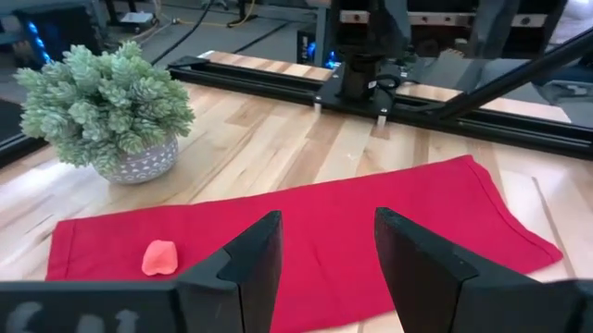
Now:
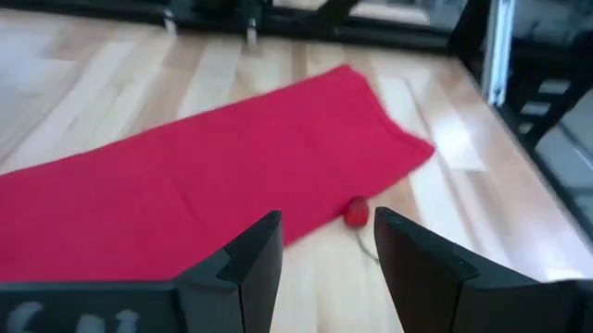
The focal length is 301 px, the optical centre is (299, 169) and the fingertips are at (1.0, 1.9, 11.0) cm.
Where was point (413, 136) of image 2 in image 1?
[537, 236]
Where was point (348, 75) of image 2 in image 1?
[470, 165]
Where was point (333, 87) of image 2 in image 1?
[453, 174]
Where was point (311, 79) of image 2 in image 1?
[433, 165]
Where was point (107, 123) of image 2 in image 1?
[263, 178]
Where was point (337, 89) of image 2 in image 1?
[458, 177]
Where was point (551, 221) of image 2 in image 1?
out of view
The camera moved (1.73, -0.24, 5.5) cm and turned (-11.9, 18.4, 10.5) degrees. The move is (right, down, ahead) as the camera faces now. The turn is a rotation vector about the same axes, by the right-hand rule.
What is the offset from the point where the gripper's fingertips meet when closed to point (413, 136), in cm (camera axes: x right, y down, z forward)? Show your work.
Match in image 1: (537, 236)
Lens distortion: small
With the camera's turn undone = (537, 236) rotated by (11.9, -18.4, -10.5) degrees = (408, 138)
Shift in x = 408 - 413 = -5 px, too small to triangulate
Depth by eye ≈ 30.3 cm
Right of the camera = (x - centre x) · depth / focal length = (413 - 299) · 30.3 / 301 = 11.5 cm
Down from the camera = (y - centre y) · depth / focal length = (136 - 169) · 30.3 / 301 = -3.3 cm
Offset = (right, down, depth) - fingertips = (11.5, -3.3, 30.3) - (1.0, 1.9, 11.0) = (10.5, -5.2, 19.3) cm
Between the fingers? no
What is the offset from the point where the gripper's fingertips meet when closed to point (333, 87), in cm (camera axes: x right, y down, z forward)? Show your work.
Match in image 1: (453, 174)
Lens distortion: small
With the camera's turn undone = (453, 174) rotated by (11.9, -18.4, -10.5) degrees = (341, 95)
Shift in x = 341 - 333 = 8 px, too small to triangulate
Depth by eye ≈ 32.7 cm
Right of the camera = (x - centre x) · depth / focal length = (333 - 299) · 32.7 / 301 = 3.7 cm
Down from the camera = (y - centre y) · depth / focal length = (87 - 169) · 32.7 / 301 = -8.9 cm
Offset = (right, down, depth) - fingertips = (3.7, -8.9, 32.7) - (1.0, 1.9, 11.0) = (2.7, -10.8, 21.7) cm
Between the fingers? no
